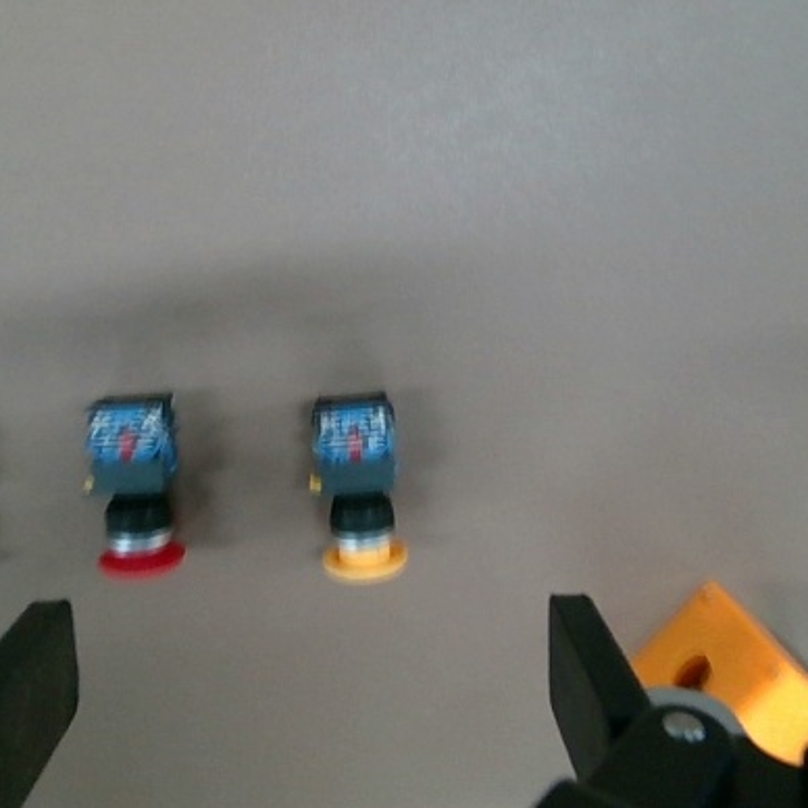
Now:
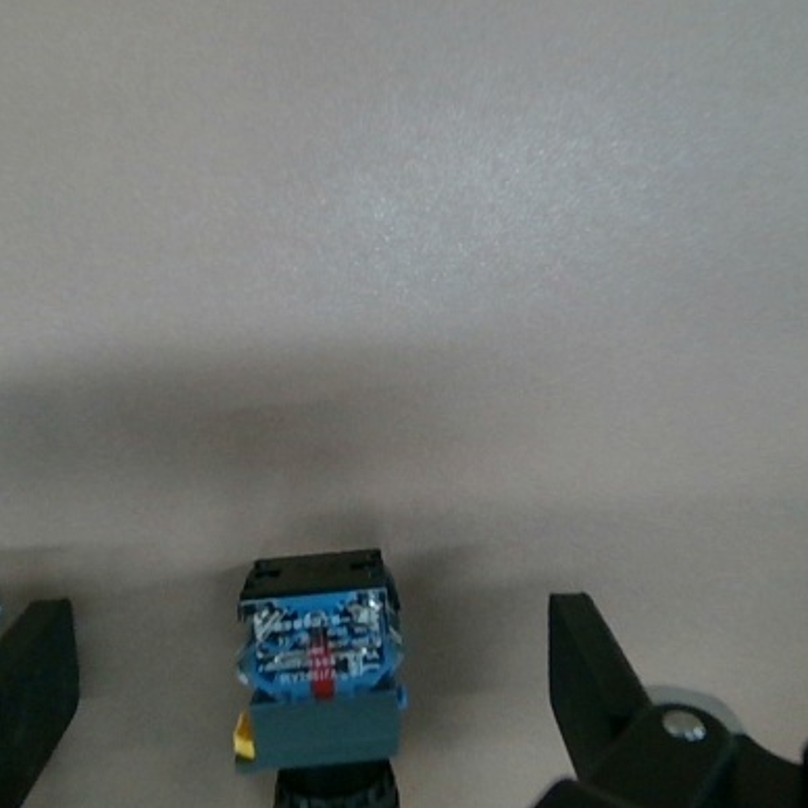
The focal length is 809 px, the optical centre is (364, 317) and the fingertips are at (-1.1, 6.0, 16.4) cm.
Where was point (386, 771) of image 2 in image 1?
[386, 499]
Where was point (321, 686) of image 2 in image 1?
[354, 454]
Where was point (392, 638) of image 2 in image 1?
[391, 432]
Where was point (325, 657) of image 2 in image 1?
[357, 440]
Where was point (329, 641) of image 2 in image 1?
[359, 432]
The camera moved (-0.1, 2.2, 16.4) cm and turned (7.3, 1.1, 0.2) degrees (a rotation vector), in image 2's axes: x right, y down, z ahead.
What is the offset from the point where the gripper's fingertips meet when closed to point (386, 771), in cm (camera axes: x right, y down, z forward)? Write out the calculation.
Match in image 1: (386, 499)
Lens distortion: small
Without the rotation = (386, 499) rotated by (-7.3, -1.1, -0.2) degrees = (372, 611)
Disparity in y = 611 - 771 = -160 px
Pixels from centre = 611 - 317 = 294 px
Depth = (focal length * move down - pixels from centre * move ahead) / disparity = (809 * 2.2 - 294 * 16.4) / (-160) = (1779.8 - 4821.6) / (-160) = -3041.8 / (-160) = 19.0 cm
Right of the camera = (x - centre x) * depth / focal length = (386 - 364) * 19.0 / 809 = 0.5 cm
Down from the camera = (y - centre y) * depth / focal length = (771 - 317) * 19.0 / 809 = 10.7 cm
Offset = (right, down, depth) - fingertips = (0.5, 10.7, 19.0) - (-1.1, 6.0, 16.4) = (1.6, 4.7, 2.6) cm
Between the fingers? no
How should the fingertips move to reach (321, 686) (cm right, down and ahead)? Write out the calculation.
Match in image 1: (354, 454)
Lens distortion: small
Without the rotation = (354, 454) rotated by (-7.3, -1.1, -0.2) degrees = (339, 563)
Disparity in y = 563 - 686 = -123 px
Pixels from centre = 563 - 317 = 246 px
Depth = (focal length * move down - pixels from centre * move ahead) / disparity = (809 * 2.2 - 246 * 16.4) / (-123) = (1779.8 - 4034.4) / (-123) = -2254.6 / (-123) = 18.3 cm
Right of the camera = (x - centre x) * depth / focal length = (321 - 364) * 18.3 / 809 = -1.0 cm
Down from the camera = (y - centre y) * depth / focal length = (686 - 317) * 18.3 / 809 = 8.3 cm
Offset = (right, down, depth) - fingertips = (-1.0, 8.3, 18.3) - (-1.1, 6.0, 16.4) = (0.1, 2.3, 1.9) cm
Between the fingers? no
